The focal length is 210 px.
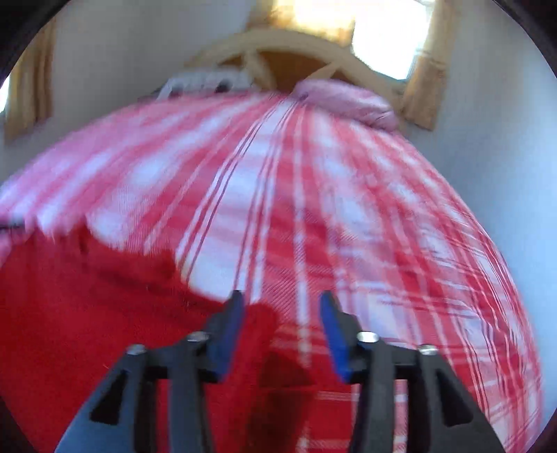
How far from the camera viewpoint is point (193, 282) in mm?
181

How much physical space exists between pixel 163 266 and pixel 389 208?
351 millimetres

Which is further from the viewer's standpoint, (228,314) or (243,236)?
(243,236)

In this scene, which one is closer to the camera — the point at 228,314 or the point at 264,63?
the point at 228,314

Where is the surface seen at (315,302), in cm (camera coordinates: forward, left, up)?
(18.7, -3.1, -5.7)

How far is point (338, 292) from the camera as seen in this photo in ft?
0.65

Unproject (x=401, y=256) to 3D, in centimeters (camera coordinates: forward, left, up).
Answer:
(25.4, -16.1, -2.2)

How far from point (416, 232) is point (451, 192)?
432mm

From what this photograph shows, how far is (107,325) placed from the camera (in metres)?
0.12

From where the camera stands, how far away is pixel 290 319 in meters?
0.17

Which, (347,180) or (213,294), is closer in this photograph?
(213,294)

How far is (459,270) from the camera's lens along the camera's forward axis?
0.846 feet

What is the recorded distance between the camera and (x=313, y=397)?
0.12 m

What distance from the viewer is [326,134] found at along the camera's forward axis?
1.985 feet

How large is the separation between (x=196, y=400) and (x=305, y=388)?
0.370ft

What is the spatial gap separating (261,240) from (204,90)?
1162 millimetres

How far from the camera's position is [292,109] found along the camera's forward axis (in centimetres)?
82.7

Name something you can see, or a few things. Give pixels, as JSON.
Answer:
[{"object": "sweater", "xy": [87, 313]}]
